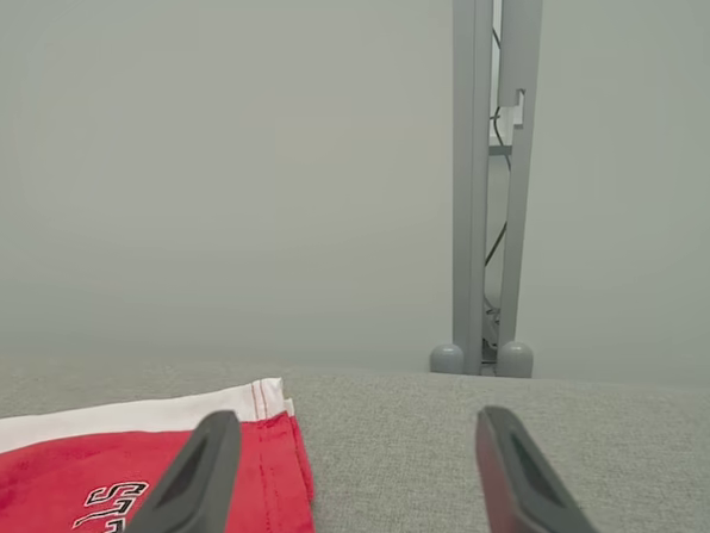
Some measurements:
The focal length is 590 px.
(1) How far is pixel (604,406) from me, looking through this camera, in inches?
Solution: 13.1 inches
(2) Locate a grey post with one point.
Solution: (489,137)
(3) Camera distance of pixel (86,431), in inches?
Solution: 11.4 inches
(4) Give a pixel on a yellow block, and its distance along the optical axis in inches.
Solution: I can't tell, because I don't see any yellow block.
